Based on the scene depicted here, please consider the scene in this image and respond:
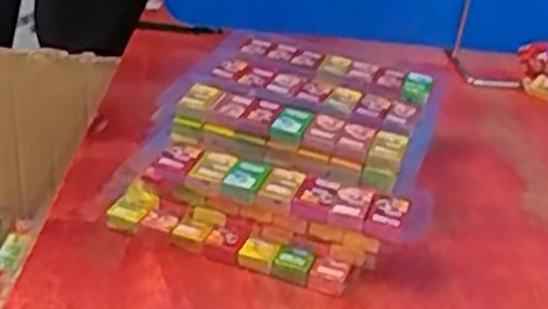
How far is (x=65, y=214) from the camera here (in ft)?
1.325

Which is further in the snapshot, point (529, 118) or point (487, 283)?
point (529, 118)

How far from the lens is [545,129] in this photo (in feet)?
1.870

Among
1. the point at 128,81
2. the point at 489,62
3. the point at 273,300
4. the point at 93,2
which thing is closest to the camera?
the point at 273,300

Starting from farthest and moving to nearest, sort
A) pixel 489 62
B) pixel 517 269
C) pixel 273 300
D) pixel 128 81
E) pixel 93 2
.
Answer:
pixel 93 2, pixel 489 62, pixel 128 81, pixel 517 269, pixel 273 300

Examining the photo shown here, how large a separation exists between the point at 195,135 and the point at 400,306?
0.461 feet

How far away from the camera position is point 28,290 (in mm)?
356

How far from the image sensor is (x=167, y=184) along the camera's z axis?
0.388 meters

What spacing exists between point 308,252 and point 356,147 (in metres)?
0.063

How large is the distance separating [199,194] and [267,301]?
6.1cm

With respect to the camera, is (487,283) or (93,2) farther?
(93,2)

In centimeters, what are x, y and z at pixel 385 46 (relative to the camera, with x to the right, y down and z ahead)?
(8.9, -8.6, 65.4)

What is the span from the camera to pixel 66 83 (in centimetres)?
71.6

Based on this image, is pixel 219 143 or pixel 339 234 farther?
pixel 219 143

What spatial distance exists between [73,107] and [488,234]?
419mm

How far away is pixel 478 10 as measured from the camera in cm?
64.9

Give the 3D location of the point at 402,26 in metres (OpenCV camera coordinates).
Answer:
(0.099, -0.099, 0.637)

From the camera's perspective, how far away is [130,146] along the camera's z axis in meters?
0.486

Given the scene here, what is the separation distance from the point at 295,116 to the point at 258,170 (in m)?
0.051

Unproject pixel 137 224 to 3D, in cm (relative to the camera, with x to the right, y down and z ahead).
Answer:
(-6.5, 3.3, 39.3)

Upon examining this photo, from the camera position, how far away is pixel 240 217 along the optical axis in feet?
1.272

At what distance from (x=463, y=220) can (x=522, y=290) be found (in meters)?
0.062

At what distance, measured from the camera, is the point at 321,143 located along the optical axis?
417 mm
